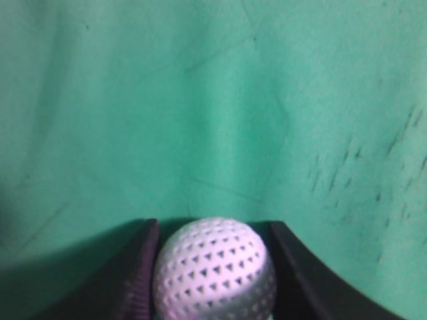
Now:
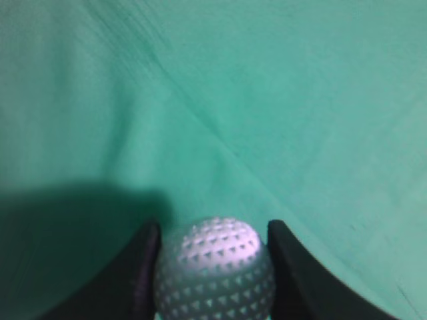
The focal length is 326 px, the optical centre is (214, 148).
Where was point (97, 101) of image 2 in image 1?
out of view
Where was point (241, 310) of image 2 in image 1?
moved
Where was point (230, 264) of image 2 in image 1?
moved
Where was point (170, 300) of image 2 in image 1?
moved
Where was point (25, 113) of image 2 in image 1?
out of view
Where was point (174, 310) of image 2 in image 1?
moved
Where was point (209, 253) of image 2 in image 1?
moved
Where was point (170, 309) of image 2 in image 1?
moved
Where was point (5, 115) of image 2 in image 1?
out of view
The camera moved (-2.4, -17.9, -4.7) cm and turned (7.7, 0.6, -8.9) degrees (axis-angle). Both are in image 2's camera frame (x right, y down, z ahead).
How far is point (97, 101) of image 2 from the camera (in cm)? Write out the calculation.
Match in image 1: out of view, so can't triangulate
Depth: about 20.0 cm
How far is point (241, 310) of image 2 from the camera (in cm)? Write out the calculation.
Match in image 1: it moved, so can't triangulate
Depth: about 9.3 cm
